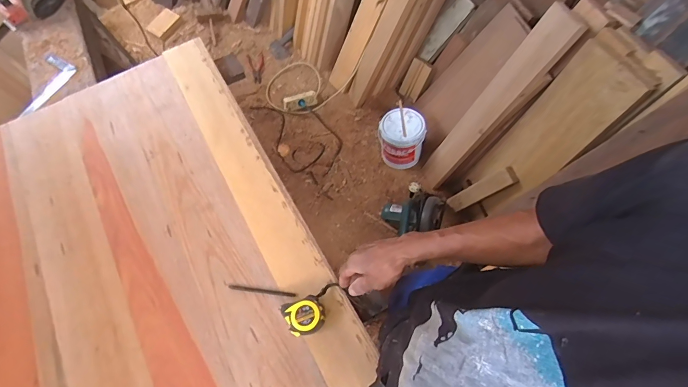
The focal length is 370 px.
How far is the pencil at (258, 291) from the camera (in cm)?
73.2
